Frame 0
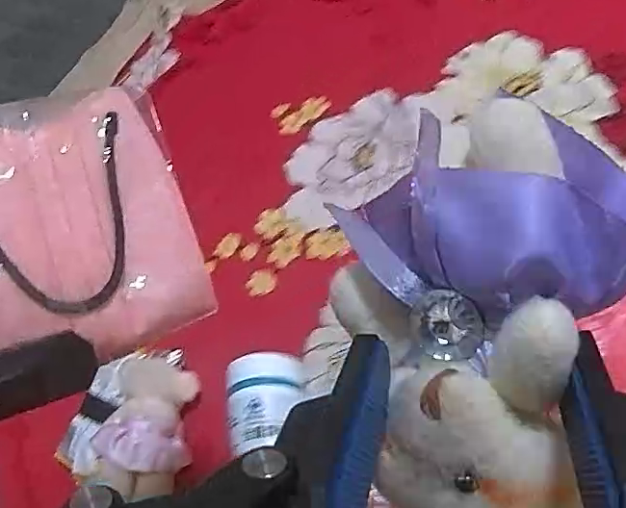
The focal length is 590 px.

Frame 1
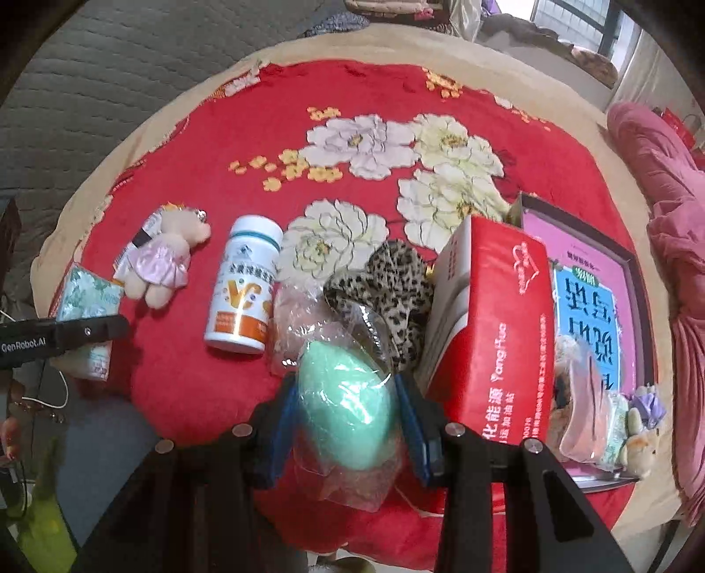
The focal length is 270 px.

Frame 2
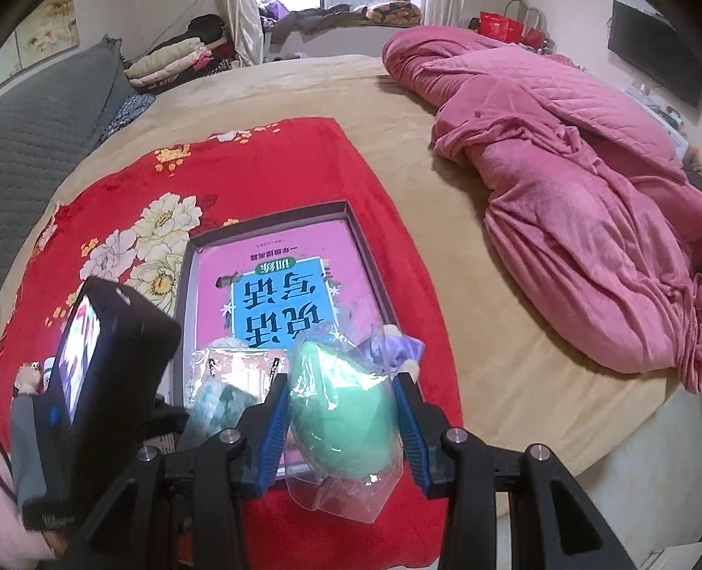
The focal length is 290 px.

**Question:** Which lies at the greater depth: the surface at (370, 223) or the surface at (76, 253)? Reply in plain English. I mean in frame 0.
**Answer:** My answer is the surface at (76, 253).

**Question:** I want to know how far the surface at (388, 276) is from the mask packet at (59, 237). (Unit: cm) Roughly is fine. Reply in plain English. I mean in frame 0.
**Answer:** 11 centimetres

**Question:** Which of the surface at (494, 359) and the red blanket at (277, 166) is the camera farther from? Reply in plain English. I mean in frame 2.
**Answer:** The red blanket at (277, 166) is more distant.

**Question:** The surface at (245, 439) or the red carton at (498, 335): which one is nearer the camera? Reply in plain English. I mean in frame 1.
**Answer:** The surface at (245, 439) is nearer the lens.

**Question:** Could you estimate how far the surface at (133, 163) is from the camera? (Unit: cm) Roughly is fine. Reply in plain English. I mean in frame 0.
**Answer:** It's about 20 centimetres away.

